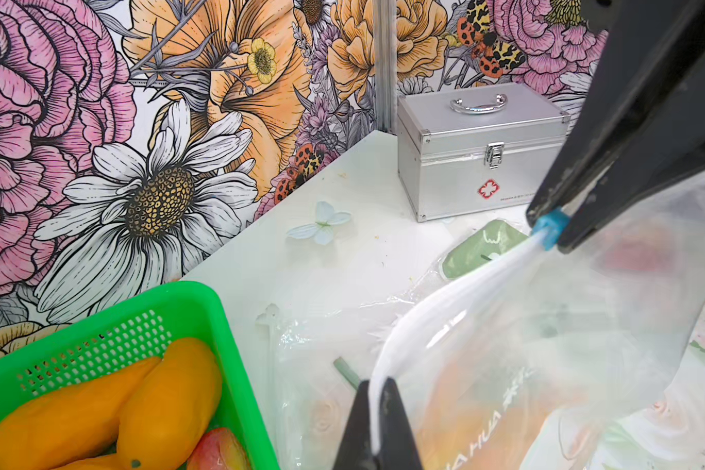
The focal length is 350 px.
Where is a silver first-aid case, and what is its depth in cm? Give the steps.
Location: (479, 138)
Endpoints: (476, 87), (491, 208)
Apparent size = sqrt((491 - 476)^2 + (208 - 87)^2) = 122 px
Real size: about 21.0 cm
Depth = focal length * real size / apparent size = 350 * 21.0 / 122 = 60.2 cm
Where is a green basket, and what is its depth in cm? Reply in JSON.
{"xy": [172, 312], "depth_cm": 41.2}
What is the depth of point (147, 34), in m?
0.419
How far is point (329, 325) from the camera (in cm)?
47.8
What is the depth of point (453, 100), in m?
0.599
